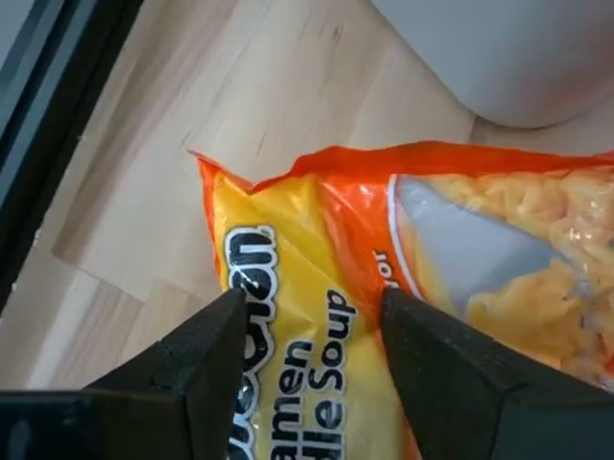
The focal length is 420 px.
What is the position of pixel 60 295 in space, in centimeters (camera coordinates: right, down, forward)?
(-9.0, 2.4, 14.5)

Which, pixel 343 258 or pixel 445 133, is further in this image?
pixel 445 133

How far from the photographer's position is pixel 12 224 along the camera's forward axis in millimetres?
142

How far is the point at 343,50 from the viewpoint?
142mm

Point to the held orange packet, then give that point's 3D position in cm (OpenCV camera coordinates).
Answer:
[441,256], at (3.3, 0.7, 10.5)

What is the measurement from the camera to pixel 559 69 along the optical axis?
3.73 inches

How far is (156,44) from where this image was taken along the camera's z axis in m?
0.154

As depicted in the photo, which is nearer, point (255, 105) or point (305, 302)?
point (305, 302)

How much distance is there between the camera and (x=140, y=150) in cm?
14.8

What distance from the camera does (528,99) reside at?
0.362 feet

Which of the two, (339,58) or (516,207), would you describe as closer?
(516,207)

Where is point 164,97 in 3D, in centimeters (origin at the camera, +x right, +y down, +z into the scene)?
(-5.3, -4.9, 15.0)

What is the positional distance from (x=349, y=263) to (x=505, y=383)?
5.0 centimetres

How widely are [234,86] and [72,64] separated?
6.0 cm

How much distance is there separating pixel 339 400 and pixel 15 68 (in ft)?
0.516

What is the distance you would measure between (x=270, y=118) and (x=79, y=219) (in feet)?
0.262

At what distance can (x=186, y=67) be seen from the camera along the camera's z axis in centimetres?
15.0

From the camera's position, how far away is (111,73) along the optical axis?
6.11 inches
